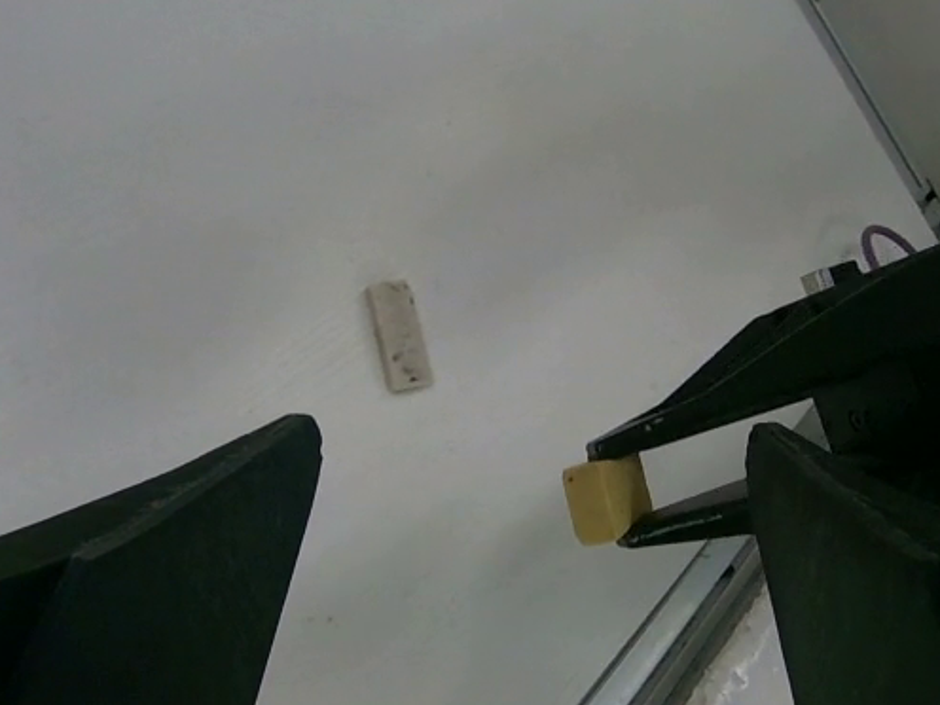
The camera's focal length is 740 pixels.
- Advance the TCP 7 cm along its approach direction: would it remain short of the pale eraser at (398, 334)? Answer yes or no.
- Yes.
